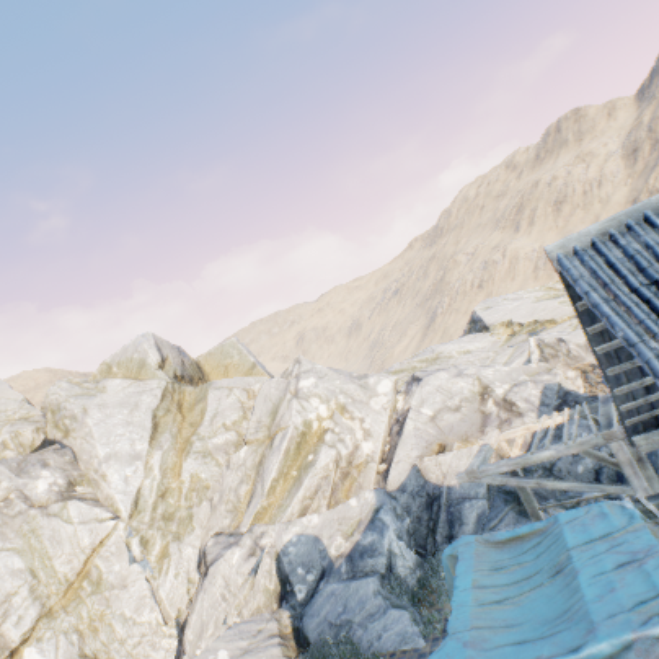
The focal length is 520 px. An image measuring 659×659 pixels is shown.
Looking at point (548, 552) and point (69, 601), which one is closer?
point (548, 552)

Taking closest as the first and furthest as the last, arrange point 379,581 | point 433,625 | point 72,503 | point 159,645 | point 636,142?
point 433,625 < point 379,581 < point 159,645 < point 72,503 < point 636,142

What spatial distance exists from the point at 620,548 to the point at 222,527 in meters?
17.2

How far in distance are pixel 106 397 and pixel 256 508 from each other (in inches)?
422

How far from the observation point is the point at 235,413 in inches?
1010

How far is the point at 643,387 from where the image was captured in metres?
7.81

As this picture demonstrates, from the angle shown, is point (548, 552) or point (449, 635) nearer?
point (449, 635)

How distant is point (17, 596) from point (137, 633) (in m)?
5.09

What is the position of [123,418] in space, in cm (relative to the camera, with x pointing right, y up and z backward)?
(-1015, -434, -2447)

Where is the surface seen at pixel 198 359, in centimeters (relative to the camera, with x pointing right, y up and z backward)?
(-854, -192, -3251)

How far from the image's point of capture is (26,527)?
2093 cm

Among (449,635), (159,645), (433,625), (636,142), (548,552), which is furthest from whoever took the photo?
(636,142)

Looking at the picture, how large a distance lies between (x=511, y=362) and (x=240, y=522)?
13.7 m

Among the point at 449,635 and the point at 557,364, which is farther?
the point at 557,364

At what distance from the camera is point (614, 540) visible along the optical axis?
21.8ft

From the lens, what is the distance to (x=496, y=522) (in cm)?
1641

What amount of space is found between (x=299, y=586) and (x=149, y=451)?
10513 mm

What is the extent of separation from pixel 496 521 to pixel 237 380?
47.8 ft

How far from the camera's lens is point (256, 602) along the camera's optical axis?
56.5 feet

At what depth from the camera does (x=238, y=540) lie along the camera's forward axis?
18883 millimetres

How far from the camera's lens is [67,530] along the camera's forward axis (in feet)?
68.6

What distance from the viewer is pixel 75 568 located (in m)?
20.2

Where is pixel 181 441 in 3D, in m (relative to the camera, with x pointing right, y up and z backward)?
(-7.31, -5.42, -24.89)
